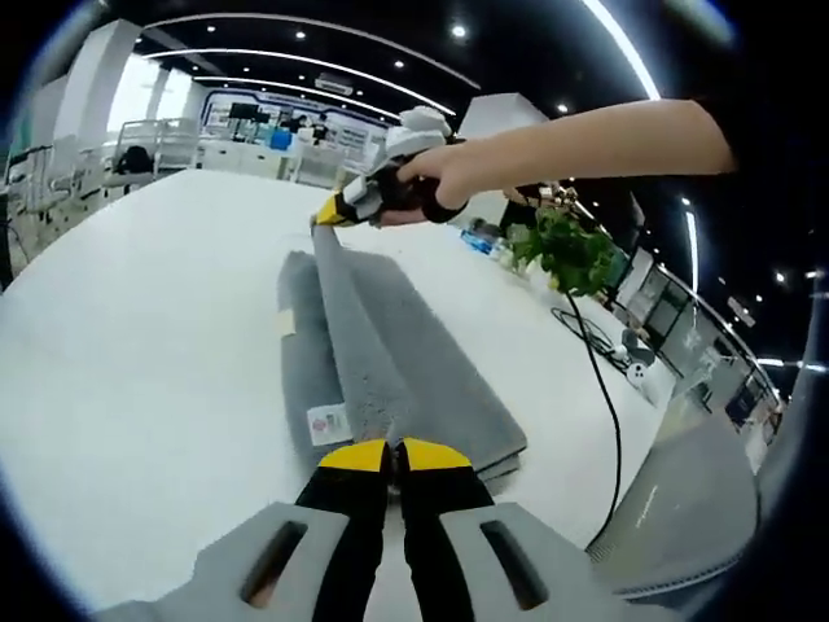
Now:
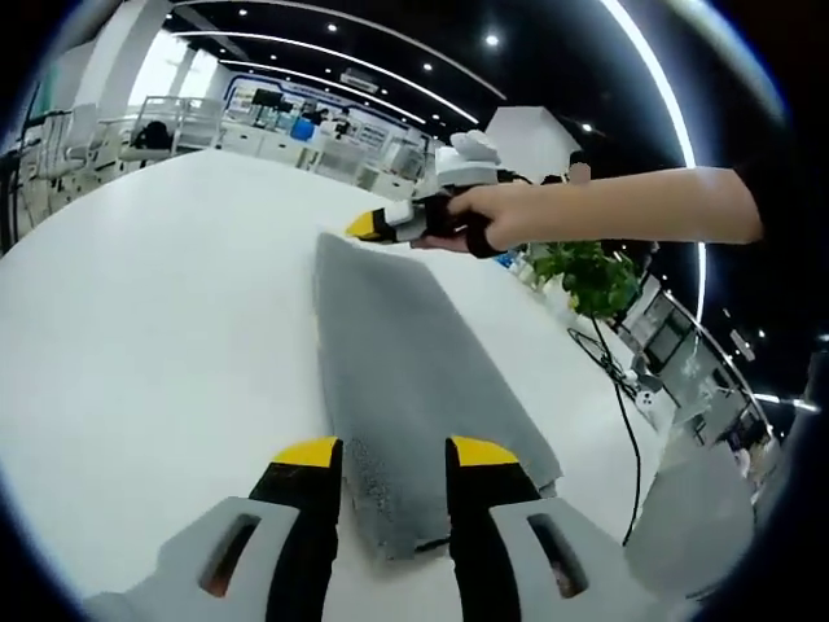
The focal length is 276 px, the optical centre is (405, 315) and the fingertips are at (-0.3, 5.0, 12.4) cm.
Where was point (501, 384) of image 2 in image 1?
[470, 370]
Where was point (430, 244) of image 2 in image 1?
[392, 219]
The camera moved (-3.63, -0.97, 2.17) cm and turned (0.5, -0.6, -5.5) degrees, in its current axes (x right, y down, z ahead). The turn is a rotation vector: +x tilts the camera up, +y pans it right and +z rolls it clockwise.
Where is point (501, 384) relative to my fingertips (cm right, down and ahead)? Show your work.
Same point in image 1: (470, 370)
Lens distortion: too large to triangulate
Estimated depth ~ 27.8 cm
Right of the camera ~ 10.5 cm
Down from the camera ~ 7.5 cm
Offset = (right, down, depth) - fingertips = (10.5, 7.5, 27.8) - (-0.3, 5.0, 12.4) = (10.8, 2.5, 15.4) cm
Between the fingers? no
